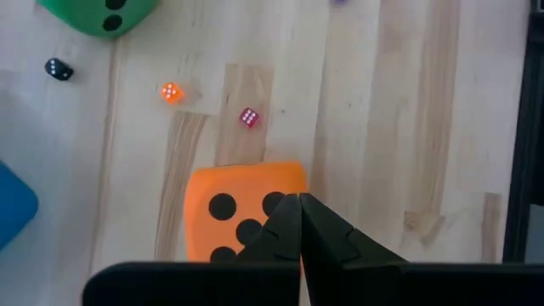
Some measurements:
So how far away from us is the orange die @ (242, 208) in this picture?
6.5in

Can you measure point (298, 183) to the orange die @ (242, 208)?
1.5in

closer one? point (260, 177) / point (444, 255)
point (260, 177)

